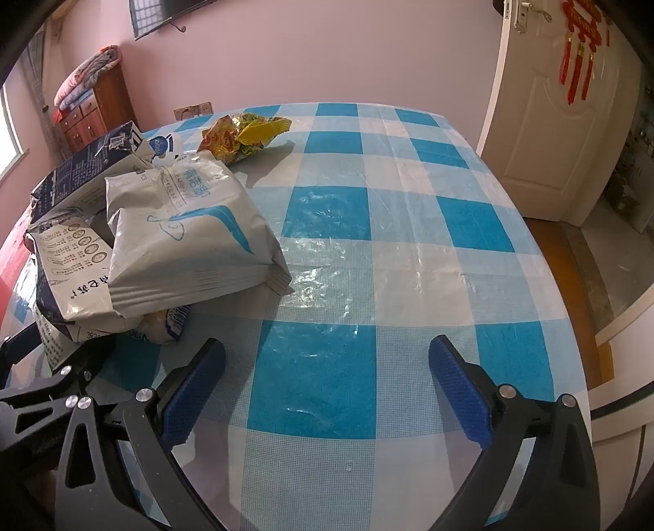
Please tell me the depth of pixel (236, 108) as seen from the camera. 122.2 cm
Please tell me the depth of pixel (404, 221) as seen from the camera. 16.4 cm
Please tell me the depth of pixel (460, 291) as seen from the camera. 13.2 cm
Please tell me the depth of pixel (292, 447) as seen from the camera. 8.6 cm
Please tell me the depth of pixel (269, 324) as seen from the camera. 12.1 cm
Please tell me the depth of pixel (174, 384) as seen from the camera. 6.9 cm
